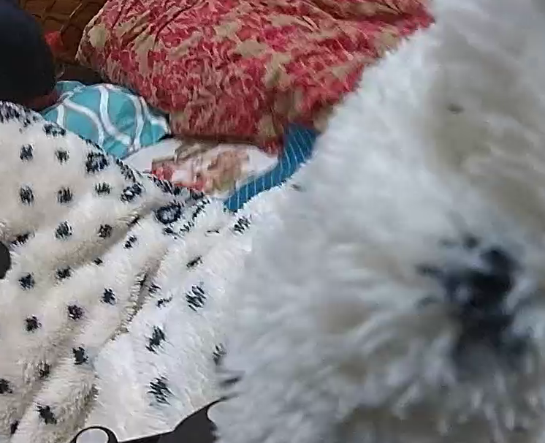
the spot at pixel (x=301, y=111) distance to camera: 66.3 cm
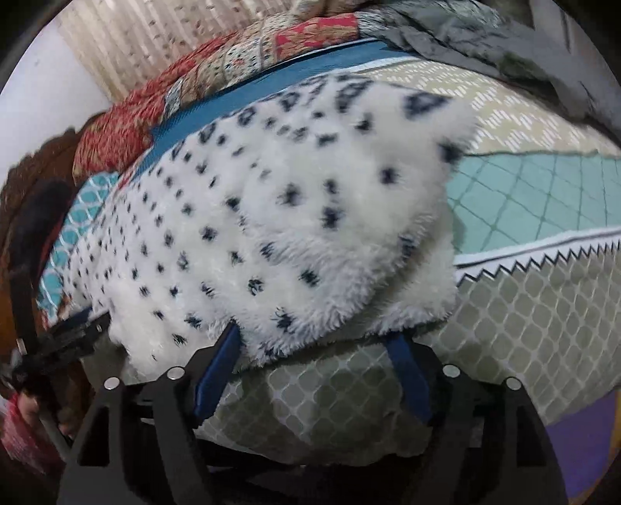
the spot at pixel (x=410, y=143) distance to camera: 6.7 cm
